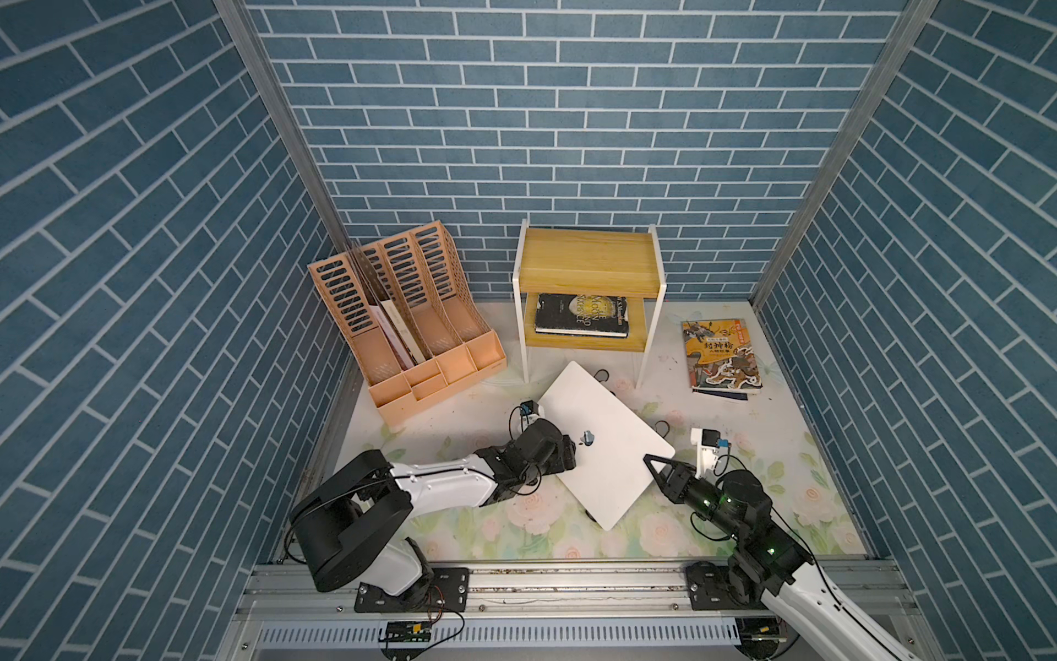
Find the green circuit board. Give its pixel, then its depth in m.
(392, 632), 0.731 m
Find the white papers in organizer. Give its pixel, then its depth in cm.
(407, 350), 92.9 cm
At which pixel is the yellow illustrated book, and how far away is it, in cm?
(720, 354), 108.5 cm
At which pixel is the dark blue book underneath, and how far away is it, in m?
(724, 394), 1.014 m
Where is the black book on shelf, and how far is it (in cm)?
(556, 314), 96.1 cm
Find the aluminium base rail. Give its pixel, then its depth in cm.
(532, 591), 76.4 cm
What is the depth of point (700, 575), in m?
0.762
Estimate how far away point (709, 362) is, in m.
1.077
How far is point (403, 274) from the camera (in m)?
1.079
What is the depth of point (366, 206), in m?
1.025
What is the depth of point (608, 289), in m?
0.801
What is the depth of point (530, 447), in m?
0.670
